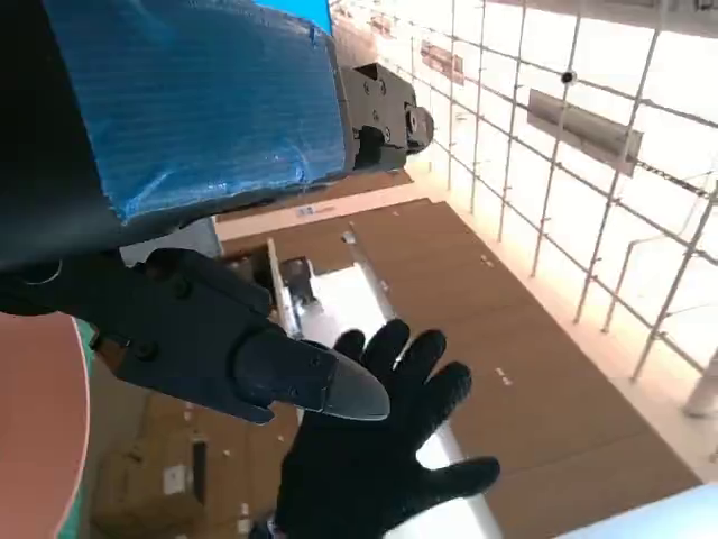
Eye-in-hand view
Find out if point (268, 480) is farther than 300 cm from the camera No
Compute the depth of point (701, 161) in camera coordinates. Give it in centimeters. Depth: 231.0 cm.
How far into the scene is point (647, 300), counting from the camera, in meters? It's 2.750 m away.
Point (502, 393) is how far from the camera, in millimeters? I'd say 2404 mm.
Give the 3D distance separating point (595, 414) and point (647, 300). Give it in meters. Roughly 0.948 m in a straight line.
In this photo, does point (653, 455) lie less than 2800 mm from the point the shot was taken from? Yes
